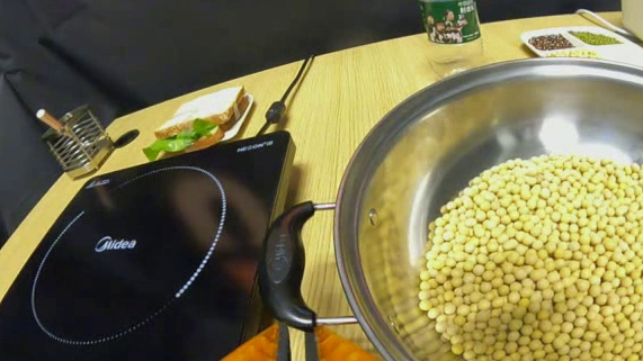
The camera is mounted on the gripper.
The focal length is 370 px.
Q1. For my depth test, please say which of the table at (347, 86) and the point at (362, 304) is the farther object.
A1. The table at (347, 86).

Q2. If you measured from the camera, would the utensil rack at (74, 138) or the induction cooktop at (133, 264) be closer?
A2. The induction cooktop.

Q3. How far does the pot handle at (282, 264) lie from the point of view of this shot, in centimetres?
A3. 15.1 centimeters.

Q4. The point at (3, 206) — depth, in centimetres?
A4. 63.2 centimeters.

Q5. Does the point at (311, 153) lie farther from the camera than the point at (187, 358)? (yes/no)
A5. Yes.

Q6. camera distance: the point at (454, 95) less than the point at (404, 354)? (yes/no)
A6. No.

